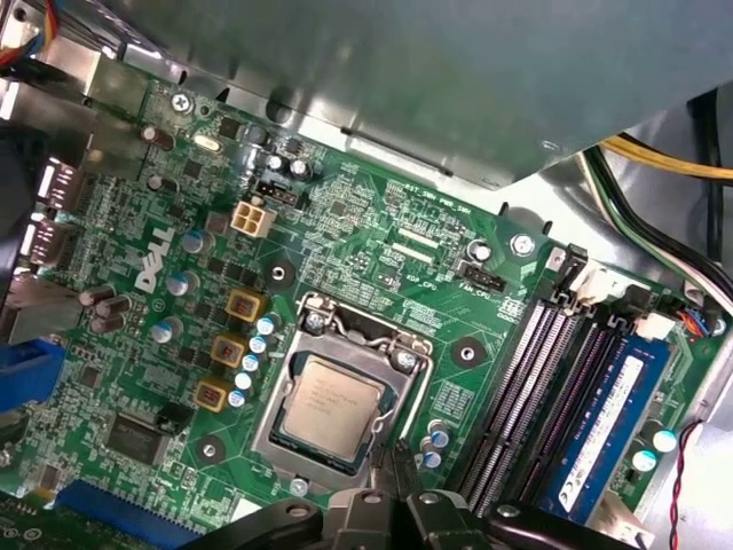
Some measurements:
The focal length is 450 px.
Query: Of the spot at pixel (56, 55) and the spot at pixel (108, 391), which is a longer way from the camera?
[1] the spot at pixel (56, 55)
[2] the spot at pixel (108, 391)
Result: 2
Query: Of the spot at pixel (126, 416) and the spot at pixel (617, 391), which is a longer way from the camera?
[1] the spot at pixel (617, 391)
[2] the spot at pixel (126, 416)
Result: 2
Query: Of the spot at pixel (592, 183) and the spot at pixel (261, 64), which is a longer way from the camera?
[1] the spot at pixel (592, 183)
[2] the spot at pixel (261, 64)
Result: 1
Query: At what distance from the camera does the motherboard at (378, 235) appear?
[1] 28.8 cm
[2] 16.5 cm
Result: 2
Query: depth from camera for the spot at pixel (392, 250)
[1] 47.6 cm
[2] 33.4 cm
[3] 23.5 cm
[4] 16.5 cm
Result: 4
